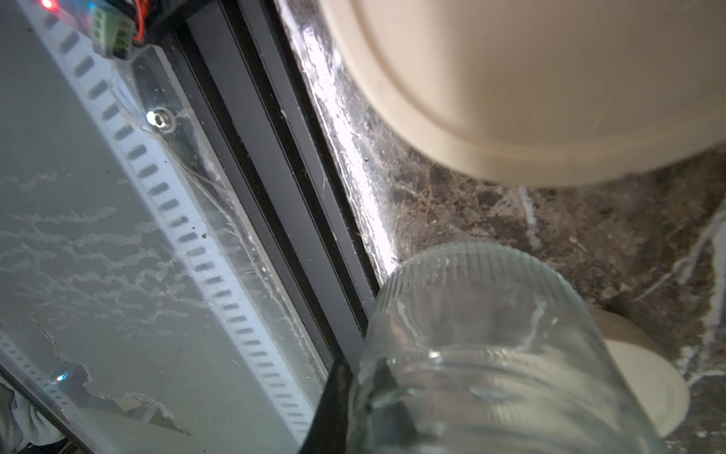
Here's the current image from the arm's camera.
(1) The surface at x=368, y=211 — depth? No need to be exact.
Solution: 14 cm.
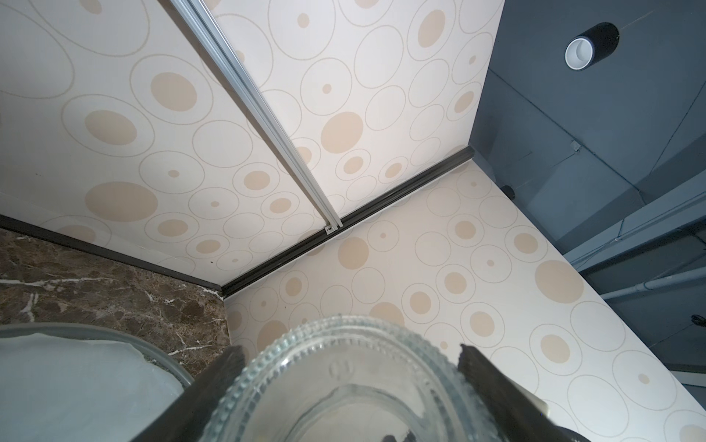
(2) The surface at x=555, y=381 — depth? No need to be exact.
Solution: 57 cm.
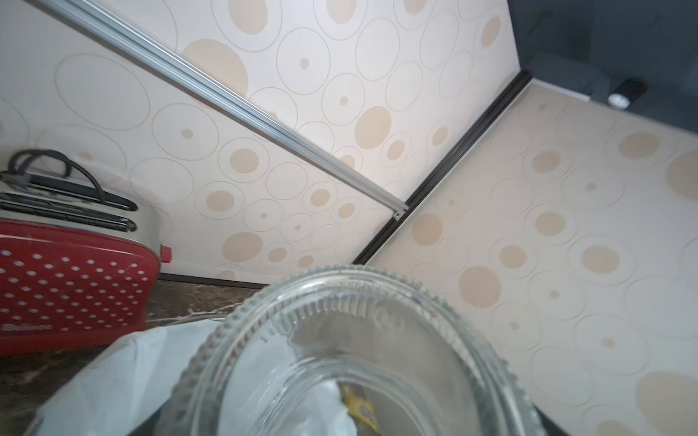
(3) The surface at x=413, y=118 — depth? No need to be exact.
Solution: 66 cm.
